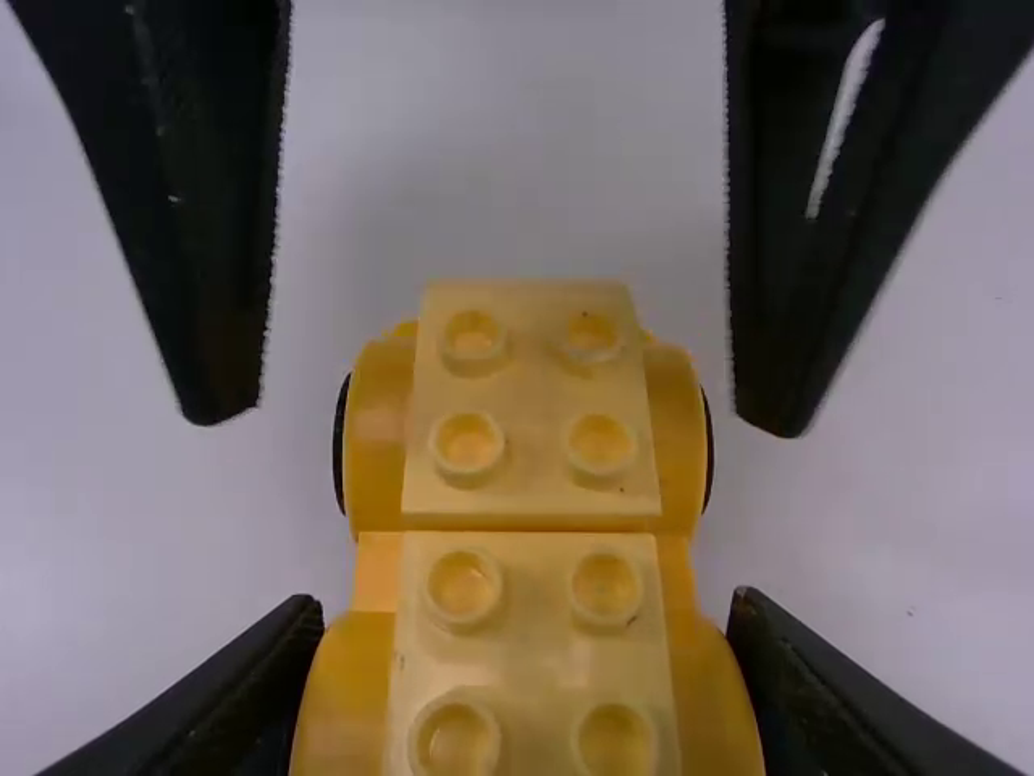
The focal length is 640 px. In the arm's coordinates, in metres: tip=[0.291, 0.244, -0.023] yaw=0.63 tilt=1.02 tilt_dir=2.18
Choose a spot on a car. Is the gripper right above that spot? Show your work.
Car: pixel (532, 487)
Where the gripper would land: (523, 627)
Gap right in the image ≈ 0.001 m
Gap up in the image ≈ 0.012 m
Image right, in the arm's axes = (cos(yaw), sin(yaw)) = (cos(0.63), sin(0.63)) = (0.808, 0.589)
Image up, in the arm's axes = (-sin(yaw), cos(yaw)) = (-0.589, 0.808)
Move = gap right × image right + gap up × image up = 0.001 × (0.808, 0.589) + 0.012 × (-0.589, 0.808) = (-0.006, 0.010) m
New position = tip + move = (0.291, 0.244) + (-0.006, 0.010) = (0.285, 0.254) m
Distance to move = √((-0.006)² + 0.010²) = 0.012 m
Lined up (within 0.02 m)? 0.012 < 0.02, so yes
